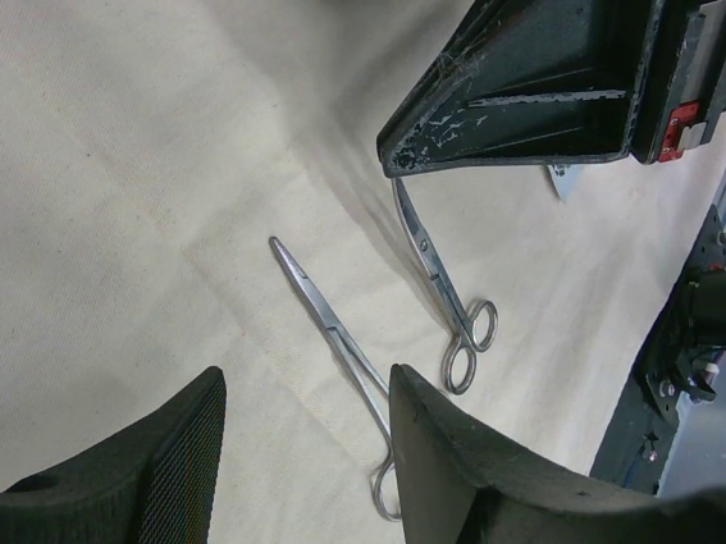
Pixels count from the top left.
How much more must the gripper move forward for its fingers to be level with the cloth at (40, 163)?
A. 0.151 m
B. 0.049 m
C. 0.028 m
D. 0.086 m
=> B. 0.049 m
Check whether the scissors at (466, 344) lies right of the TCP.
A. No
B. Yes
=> B. Yes
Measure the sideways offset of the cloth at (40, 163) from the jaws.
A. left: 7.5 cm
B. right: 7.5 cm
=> A. left: 7.5 cm
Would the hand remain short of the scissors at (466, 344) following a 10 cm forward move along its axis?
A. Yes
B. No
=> B. No
